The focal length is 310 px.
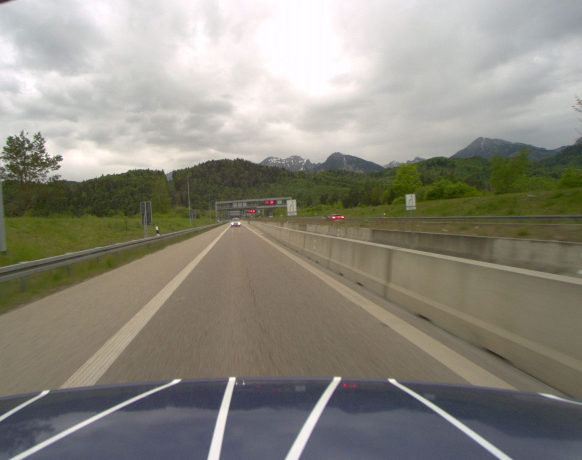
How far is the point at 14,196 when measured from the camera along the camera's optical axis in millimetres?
21071

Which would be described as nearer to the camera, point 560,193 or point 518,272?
point 518,272

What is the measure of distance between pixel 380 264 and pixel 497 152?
4582 centimetres

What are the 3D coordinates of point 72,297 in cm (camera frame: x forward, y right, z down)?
(636, -504, 155)

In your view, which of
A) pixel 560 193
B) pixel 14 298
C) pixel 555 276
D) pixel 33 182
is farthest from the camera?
pixel 560 193

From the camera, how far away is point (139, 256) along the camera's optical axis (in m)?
13.2

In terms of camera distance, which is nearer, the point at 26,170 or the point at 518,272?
the point at 518,272

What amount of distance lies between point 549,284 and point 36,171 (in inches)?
1223

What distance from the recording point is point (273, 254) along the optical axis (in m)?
13.8

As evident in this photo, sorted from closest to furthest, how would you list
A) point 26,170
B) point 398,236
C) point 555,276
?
point 555,276
point 398,236
point 26,170

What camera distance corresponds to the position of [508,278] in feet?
27.5

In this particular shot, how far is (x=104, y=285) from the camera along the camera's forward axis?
7.57 meters

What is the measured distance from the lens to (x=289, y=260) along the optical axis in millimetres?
12039

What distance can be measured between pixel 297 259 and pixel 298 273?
9.64 ft

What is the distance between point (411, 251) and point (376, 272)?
6593 mm

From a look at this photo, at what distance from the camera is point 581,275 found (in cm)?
708

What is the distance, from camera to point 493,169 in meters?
45.2

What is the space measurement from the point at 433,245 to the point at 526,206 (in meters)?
26.6

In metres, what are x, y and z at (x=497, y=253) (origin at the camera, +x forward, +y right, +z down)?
(8.93, 4.96, 0.58)

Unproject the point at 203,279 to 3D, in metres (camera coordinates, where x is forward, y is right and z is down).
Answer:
(8.46, -2.52, 1.39)

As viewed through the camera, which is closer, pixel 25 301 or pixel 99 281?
pixel 25 301

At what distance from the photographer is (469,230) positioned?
1125 centimetres

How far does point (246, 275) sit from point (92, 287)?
4.22m
